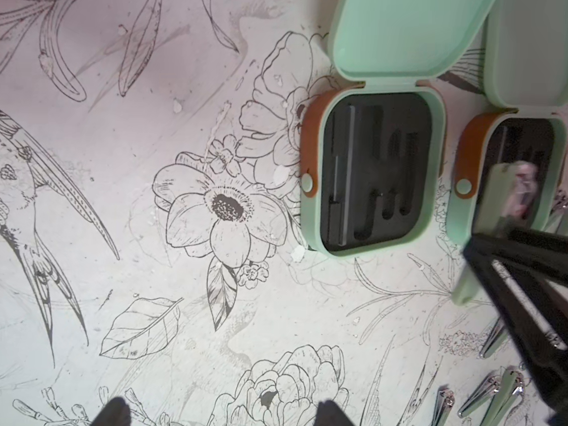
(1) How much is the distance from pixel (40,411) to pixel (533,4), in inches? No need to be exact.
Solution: about 18 inches
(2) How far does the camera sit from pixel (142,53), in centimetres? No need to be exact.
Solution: about 18 centimetres
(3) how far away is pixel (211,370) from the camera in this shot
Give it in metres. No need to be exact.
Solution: about 0.24 metres
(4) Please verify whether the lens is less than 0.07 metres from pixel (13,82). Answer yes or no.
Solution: no
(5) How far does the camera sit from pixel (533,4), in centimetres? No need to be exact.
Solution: about 31 centimetres
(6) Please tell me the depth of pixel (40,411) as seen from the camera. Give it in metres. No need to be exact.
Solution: about 0.18 metres
